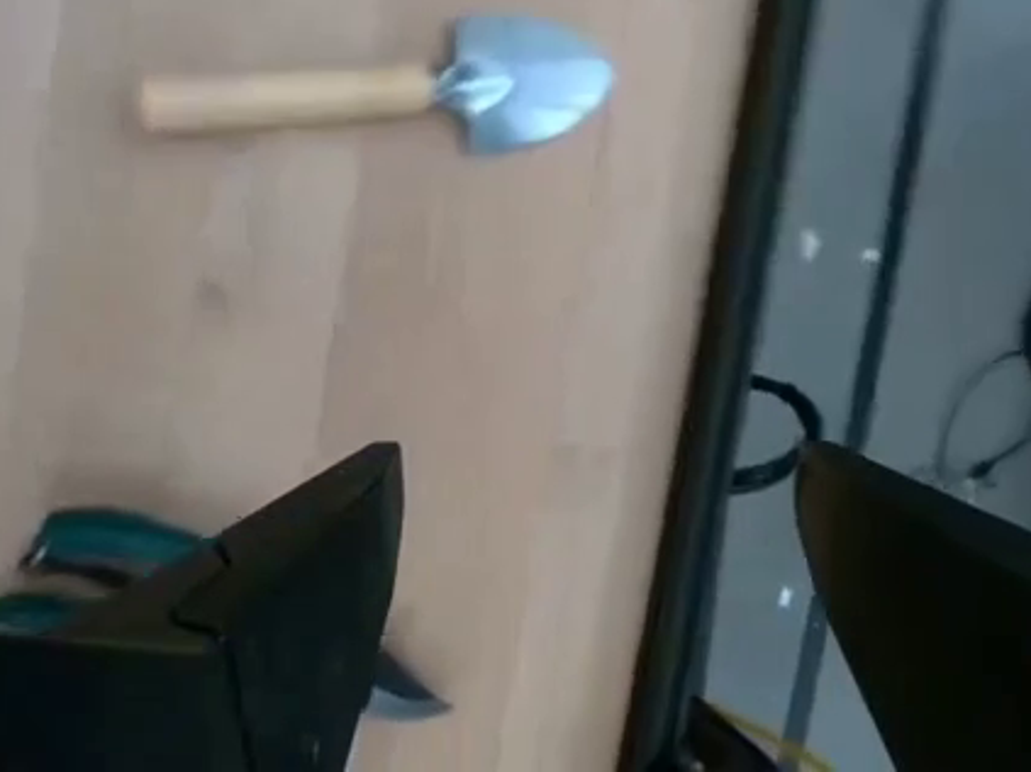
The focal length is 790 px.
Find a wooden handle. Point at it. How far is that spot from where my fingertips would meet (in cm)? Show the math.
Where the fingertips would meet: pixel (595, 477), depth: about 10.9 cm
Wooden handle: pixel (288, 98), depth: about 26.2 cm
Ahead = object depth - fingertip depth = 26.2 - 10.9 = 15.3 cm
Right of the fingertips: about -8.7 cm
Down from the fingertips: about -10.0 cm
Straight-line distance = sqrt(ahead^2 + right^2 + down^2) = sqrt(15.3^2 + (-8.7)^2 + (-10.0)^2) = 20.2 cm
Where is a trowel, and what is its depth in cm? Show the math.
Position in the image: (522, 81)
Opposite edges: (142, 84), (610, 84)
Apparent size = 610 - 142 = 468 px
True size: about 17.0 cm
Depth = focal length * true size / apparent size = 790 * 17.0 / 468 = 28.7 cm
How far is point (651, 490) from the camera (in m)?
0.35
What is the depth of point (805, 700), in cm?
172.8
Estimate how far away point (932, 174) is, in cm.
169.2
